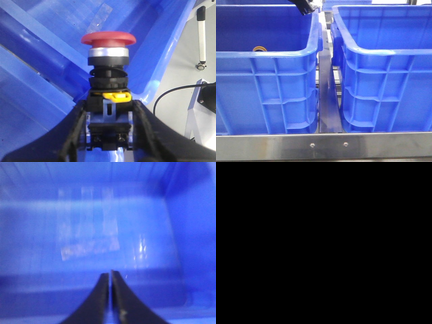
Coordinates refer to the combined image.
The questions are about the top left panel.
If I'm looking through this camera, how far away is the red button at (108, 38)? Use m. It's roughly 0.107 m from the lens.
